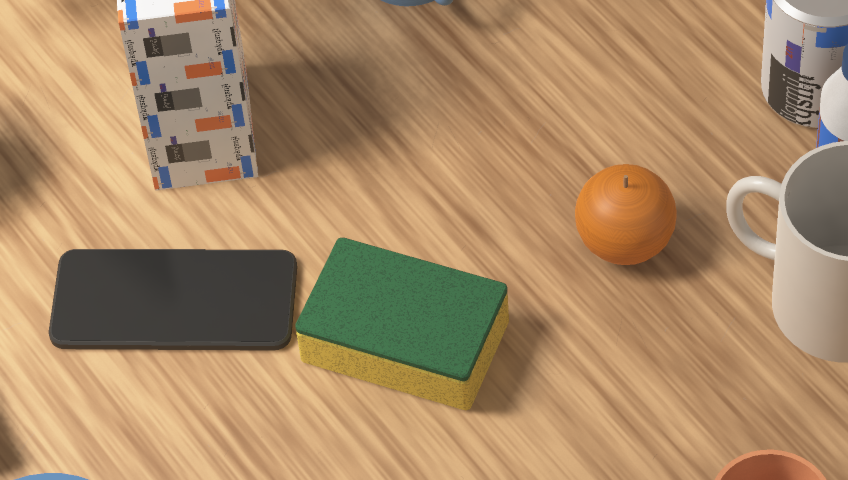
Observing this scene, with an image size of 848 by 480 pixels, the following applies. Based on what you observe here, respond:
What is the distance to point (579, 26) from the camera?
194.1 cm

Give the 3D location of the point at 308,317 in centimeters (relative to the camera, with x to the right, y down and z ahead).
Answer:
(-7.0, 4.7, 176.7)

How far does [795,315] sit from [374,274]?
258 mm

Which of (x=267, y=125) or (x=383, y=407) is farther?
(x=267, y=125)

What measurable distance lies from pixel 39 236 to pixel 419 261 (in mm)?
256

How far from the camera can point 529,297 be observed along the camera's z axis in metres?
1.81

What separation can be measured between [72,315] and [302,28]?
0.894 ft

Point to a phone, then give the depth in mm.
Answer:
(174, 299), 1818 mm

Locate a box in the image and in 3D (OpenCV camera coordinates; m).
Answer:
(190, 89), at (-0.145, -0.093, 1.801)

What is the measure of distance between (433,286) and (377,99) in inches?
7.40

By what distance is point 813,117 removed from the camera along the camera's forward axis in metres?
1.87

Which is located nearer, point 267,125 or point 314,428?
point 314,428

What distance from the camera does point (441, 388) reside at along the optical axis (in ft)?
5.76

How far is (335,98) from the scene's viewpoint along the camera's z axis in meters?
1.92

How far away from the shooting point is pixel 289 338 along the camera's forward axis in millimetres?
1800

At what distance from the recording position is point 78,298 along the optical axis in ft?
5.98

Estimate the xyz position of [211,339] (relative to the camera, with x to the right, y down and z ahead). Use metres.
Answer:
(-0.132, 0.062, 1.799)

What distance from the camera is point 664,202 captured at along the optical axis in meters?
1.79
